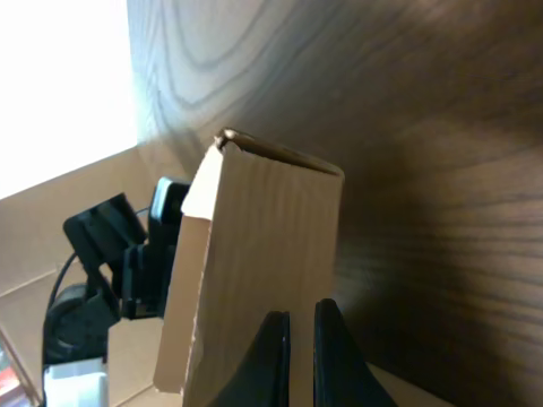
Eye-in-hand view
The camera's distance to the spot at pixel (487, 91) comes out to 79 mm.
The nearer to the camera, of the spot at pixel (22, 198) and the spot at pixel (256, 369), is the spot at pixel (256, 369).
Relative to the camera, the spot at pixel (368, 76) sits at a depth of 111 mm.
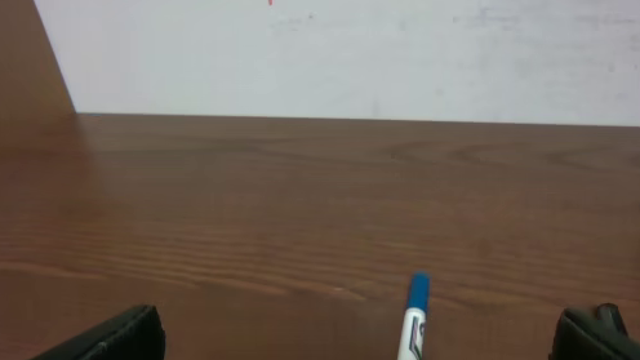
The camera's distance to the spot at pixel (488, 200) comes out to 430 mm.
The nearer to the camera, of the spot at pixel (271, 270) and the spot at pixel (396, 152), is the spot at pixel (271, 270).
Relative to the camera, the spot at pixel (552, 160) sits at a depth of 490 mm.
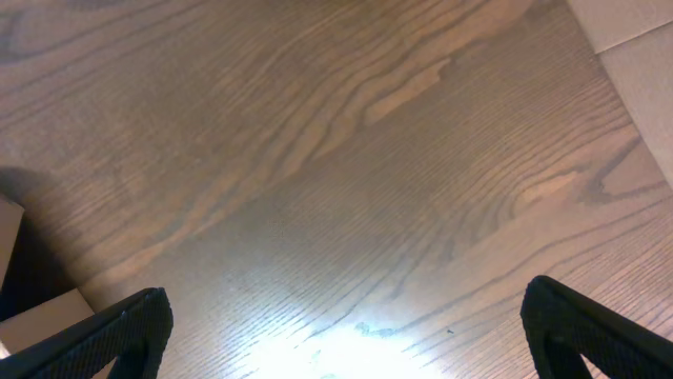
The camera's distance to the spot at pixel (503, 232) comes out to 394 mm.
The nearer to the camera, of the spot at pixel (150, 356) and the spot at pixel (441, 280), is the spot at pixel (150, 356).
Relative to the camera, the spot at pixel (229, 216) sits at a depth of 369 mm.
